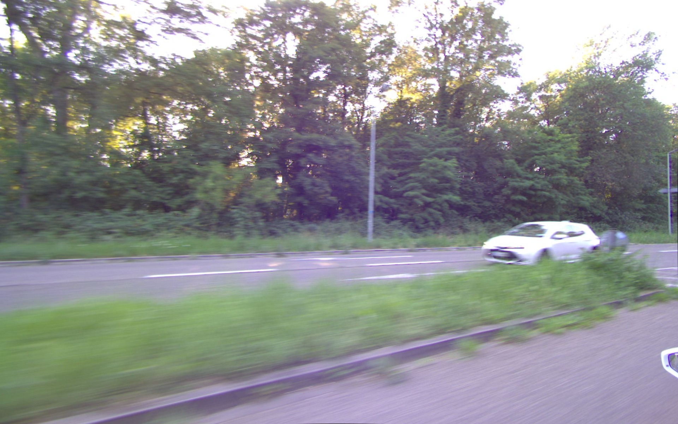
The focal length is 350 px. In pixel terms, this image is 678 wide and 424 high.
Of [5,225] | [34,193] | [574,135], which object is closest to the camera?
[5,225]

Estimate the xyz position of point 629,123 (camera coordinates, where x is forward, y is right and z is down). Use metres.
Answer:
(33.26, 27.51, -8.33)

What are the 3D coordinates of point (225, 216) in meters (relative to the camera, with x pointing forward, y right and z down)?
(18.36, -6.14, 0.10)

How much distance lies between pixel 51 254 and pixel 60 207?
6343 millimetres

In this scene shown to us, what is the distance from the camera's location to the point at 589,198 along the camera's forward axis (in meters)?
34.6

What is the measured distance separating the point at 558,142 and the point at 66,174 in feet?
114

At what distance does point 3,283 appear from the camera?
6745mm

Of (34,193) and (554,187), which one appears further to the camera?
(554,187)

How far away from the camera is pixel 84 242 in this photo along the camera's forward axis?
37.1 feet

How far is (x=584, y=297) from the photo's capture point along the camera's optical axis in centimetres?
590

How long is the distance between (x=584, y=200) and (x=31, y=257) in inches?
1383

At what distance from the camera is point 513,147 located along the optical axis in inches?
1254

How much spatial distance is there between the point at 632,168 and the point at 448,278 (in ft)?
126

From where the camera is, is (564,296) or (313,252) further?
(313,252)

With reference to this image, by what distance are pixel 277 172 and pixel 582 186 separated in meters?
33.6

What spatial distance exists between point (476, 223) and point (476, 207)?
72.3 inches

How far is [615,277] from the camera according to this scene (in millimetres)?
6853

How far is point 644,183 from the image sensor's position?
134 feet

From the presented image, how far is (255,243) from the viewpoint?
13.6 meters

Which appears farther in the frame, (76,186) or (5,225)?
(76,186)

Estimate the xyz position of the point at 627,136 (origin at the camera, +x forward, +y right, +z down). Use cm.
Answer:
(3267, 2690, -704)

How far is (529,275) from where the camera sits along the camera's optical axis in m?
6.22

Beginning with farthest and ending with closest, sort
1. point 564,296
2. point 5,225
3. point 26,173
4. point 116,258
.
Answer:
point 26,173
point 5,225
point 116,258
point 564,296
